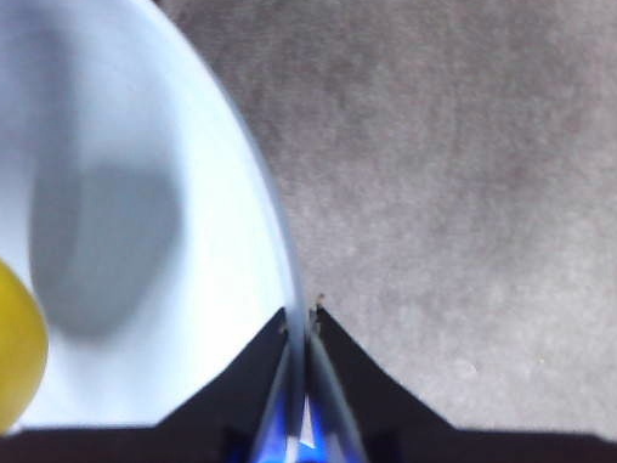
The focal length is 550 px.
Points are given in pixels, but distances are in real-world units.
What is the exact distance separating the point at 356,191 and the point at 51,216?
0.127 metres

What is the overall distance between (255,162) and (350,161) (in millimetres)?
133

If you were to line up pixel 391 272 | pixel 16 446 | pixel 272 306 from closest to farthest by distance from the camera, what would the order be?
pixel 16 446
pixel 272 306
pixel 391 272

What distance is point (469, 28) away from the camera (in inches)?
8.54

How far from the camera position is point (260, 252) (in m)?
0.143

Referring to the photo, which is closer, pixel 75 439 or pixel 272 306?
pixel 75 439

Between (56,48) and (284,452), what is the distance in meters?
0.131

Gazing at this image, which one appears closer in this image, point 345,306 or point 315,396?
point 315,396

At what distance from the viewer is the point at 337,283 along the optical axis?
25.9 cm

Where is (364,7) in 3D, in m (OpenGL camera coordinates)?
(0.025, 0.098, -0.238)

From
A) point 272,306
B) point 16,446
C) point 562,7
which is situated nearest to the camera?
point 16,446

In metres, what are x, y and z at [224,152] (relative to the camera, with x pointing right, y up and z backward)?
(-0.022, 0.021, -0.142)

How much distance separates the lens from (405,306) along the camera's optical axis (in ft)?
0.794

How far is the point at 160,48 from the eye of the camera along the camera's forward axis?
5.57 inches

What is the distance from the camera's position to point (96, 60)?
157 millimetres

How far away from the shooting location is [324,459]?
10.8 cm

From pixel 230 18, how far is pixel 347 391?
0.233 meters

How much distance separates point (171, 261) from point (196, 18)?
17.3 centimetres

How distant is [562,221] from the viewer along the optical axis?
0.677 ft

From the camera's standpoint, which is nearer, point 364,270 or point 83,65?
point 83,65

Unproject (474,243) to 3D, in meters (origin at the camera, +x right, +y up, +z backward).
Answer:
(0.067, -0.005, -0.224)

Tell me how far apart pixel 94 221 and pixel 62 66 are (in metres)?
0.049

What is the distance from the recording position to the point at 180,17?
0.959 ft
